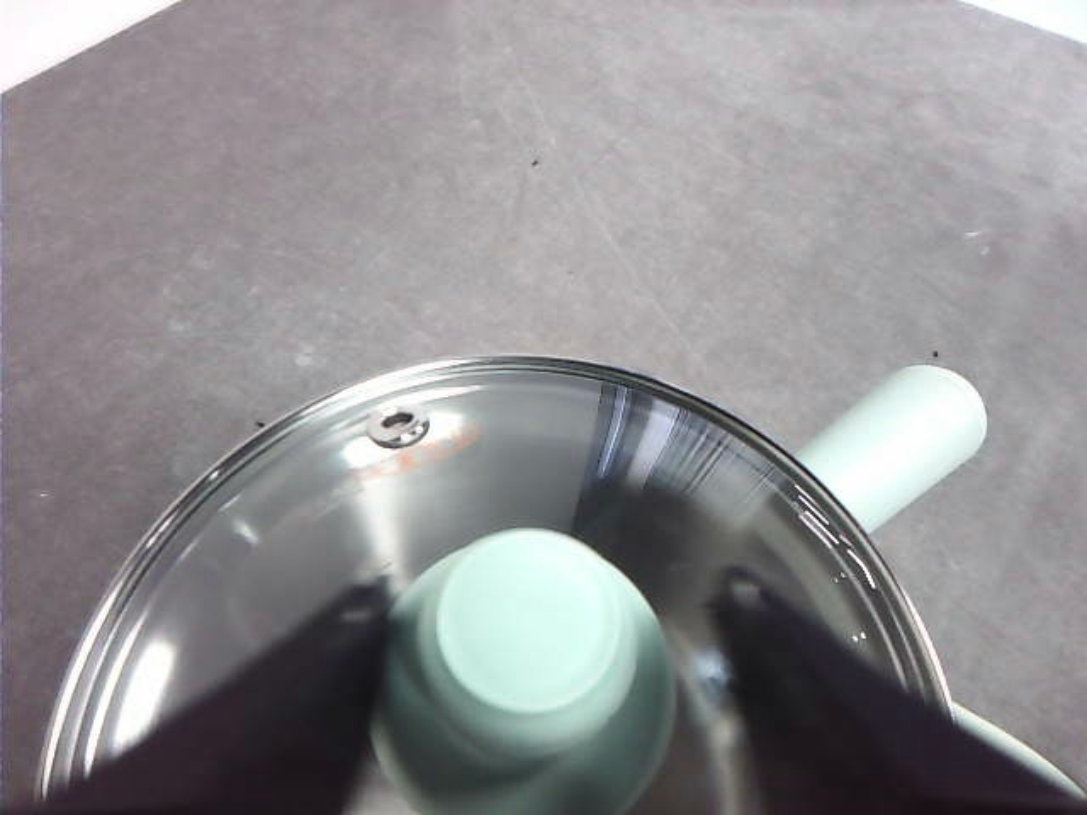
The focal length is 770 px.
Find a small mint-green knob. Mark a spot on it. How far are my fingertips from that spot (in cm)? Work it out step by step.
Where the fingertips would meet: pixel (562, 593), depth ≈ 12.3 cm
Small mint-green knob: pixel (527, 654), depth ≈ 10.2 cm
Ahead = object depth - fingertip depth = 10.2 - 12.3 = -2.1 cm
Right of the fingertips ≈ -0.5 cm
Down from the fingertips ≈ 0.3 cm
Straight-line distance = sqrt(ahead^2 + right^2 + down^2) = sqrt((-2.1)^2 + (-0.5)^2 + 0.3^2) = 2.2 cm
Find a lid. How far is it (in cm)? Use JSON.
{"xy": [491, 449], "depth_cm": 17.0}
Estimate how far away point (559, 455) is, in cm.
17.3
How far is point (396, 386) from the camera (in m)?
0.172
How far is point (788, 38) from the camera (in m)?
0.552
